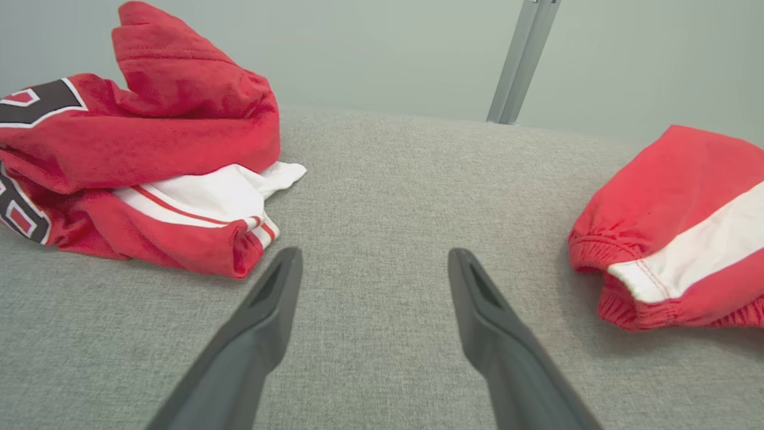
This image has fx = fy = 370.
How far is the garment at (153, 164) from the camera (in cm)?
19.9
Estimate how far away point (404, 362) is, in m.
0.17
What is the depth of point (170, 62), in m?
0.20
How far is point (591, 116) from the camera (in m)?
0.82
